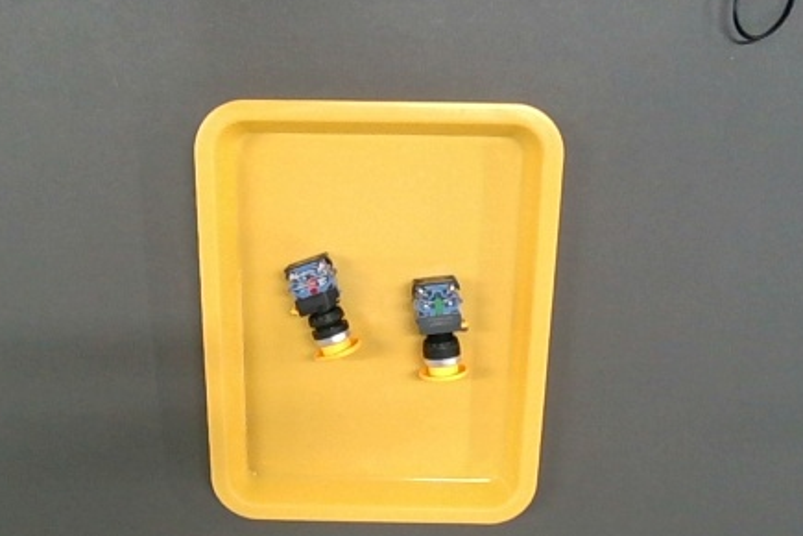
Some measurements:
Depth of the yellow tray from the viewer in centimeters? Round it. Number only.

55

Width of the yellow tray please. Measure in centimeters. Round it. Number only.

26

